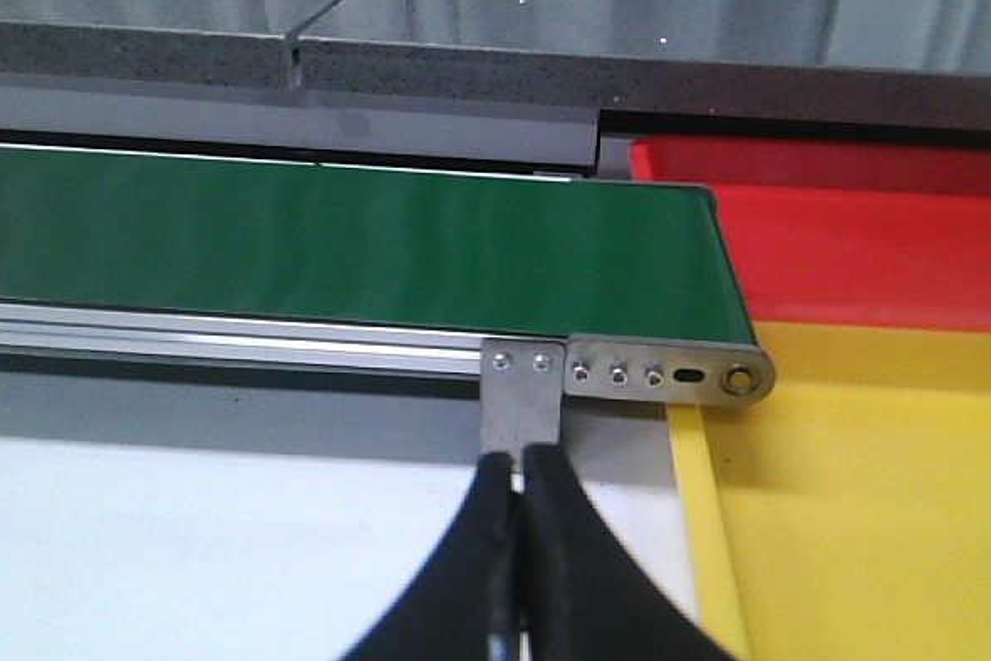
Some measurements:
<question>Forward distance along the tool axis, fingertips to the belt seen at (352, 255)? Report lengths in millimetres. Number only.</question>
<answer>255</answer>
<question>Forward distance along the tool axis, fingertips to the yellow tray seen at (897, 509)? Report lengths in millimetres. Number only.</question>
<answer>190</answer>
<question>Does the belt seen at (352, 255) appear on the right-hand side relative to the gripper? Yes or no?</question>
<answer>No</answer>
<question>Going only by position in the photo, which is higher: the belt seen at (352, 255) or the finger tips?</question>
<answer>The belt seen at (352, 255)</answer>
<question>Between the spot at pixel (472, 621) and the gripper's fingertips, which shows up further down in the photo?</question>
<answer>The spot at pixel (472, 621)</answer>
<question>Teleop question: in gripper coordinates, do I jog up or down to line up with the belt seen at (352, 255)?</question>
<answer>down</answer>
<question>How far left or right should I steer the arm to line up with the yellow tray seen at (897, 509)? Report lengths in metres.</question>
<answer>0.152 right</answer>
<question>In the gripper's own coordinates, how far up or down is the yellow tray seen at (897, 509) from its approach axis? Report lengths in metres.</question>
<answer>0.133 down</answer>
